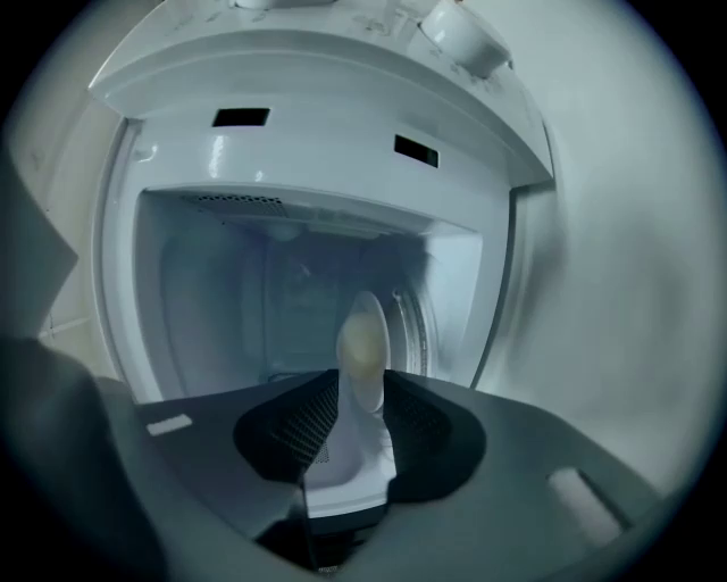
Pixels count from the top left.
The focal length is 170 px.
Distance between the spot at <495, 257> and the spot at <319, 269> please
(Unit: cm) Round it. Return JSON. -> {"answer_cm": 29}
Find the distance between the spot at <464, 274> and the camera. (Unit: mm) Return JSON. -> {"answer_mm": 103}
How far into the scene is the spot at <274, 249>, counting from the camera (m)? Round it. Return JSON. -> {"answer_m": 0.30}
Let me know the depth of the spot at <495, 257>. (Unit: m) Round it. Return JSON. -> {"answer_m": 0.09}
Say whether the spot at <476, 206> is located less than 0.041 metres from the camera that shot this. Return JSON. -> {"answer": false}
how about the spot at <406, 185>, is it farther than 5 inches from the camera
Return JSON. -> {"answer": false}
